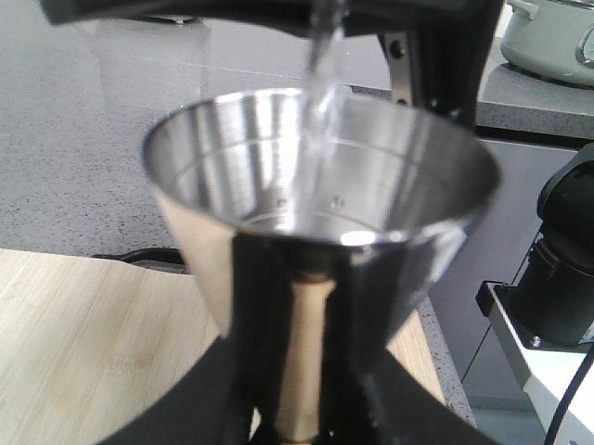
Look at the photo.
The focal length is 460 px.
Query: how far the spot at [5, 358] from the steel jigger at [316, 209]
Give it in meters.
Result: 0.171 metres
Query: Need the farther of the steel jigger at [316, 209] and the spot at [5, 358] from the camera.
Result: the spot at [5, 358]
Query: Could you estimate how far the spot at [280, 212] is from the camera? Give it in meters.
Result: 0.131 metres
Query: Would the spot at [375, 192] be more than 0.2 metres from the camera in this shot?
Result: no
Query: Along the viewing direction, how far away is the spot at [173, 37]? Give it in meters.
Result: 0.763 metres
